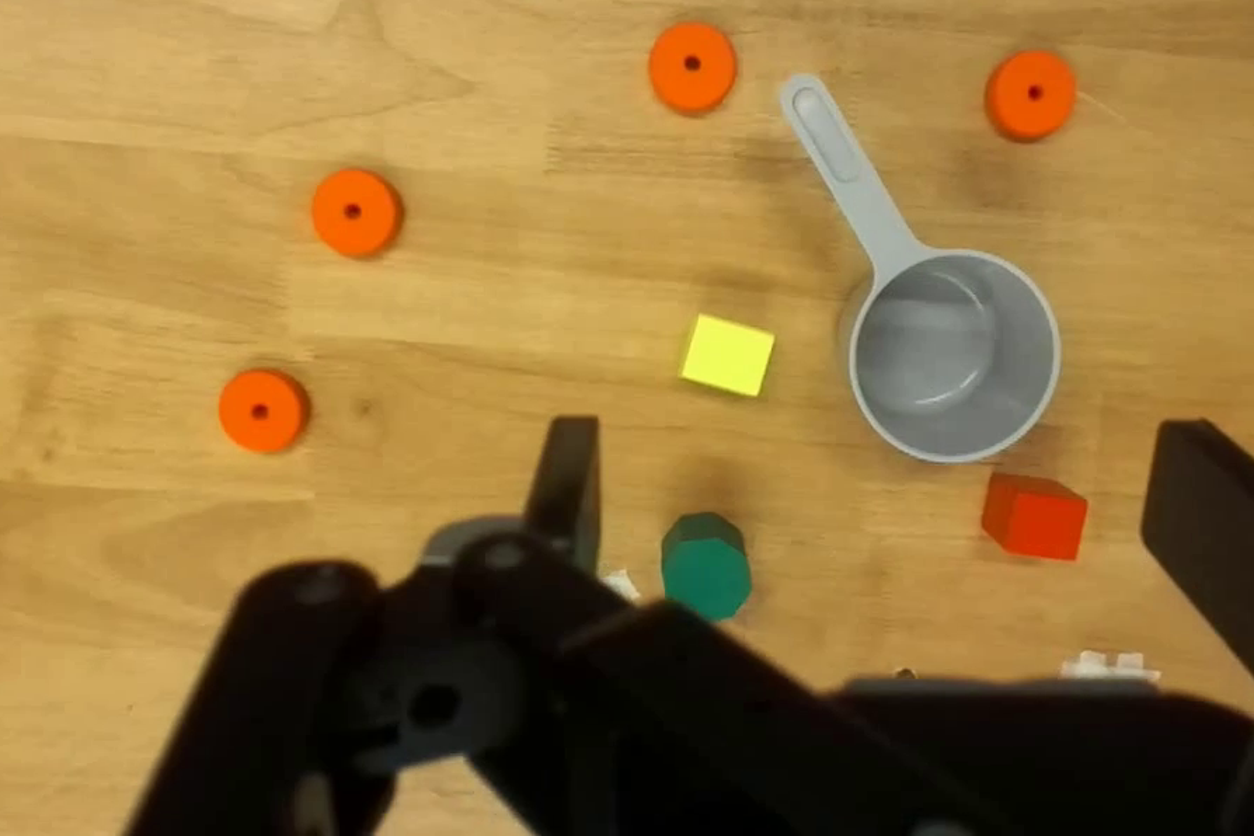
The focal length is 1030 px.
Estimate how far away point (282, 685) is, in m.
0.09
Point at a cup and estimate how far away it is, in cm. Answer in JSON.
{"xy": [947, 328], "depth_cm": 46.5}
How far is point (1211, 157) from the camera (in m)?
0.46
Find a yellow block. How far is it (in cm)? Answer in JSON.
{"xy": [728, 347], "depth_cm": 43.6}
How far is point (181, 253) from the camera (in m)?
0.45
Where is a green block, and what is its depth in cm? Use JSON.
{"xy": [704, 543], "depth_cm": 43.7}
